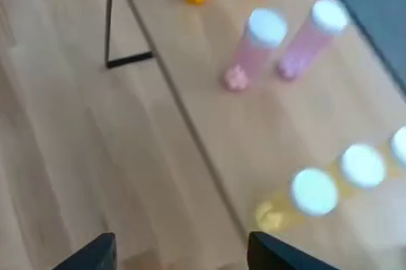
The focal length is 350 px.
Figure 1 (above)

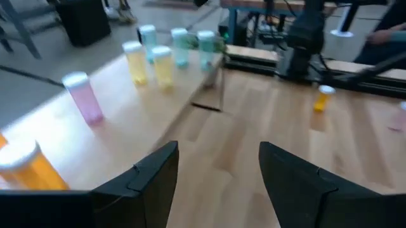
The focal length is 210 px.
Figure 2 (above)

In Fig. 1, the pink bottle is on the right.
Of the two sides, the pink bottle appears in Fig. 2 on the left.
